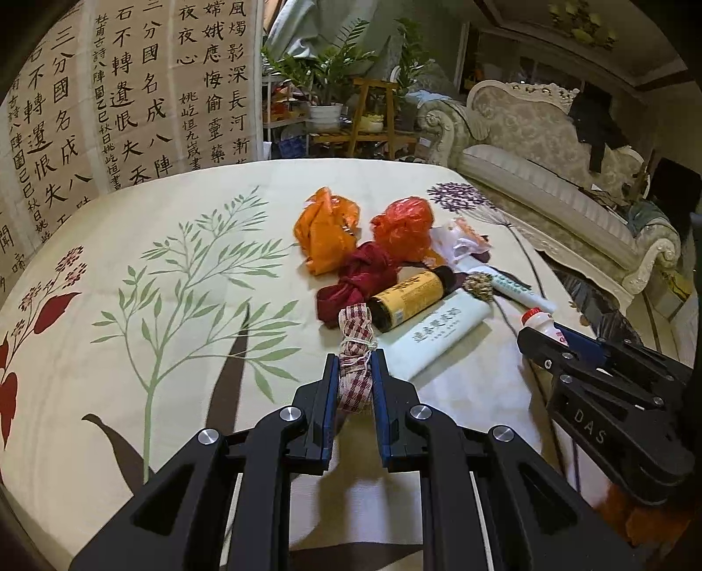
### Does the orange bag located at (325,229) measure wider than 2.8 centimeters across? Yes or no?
yes

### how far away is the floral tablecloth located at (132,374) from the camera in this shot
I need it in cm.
Depth: 12.7 centimeters.

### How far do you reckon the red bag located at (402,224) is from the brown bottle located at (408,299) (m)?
roughly 0.067 meters

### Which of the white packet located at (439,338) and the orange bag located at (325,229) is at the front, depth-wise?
The white packet is the nearer one.

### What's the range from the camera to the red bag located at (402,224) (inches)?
8.0 inches, roughly.

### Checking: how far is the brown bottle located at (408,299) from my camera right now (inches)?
Its depth is about 6.6 inches.

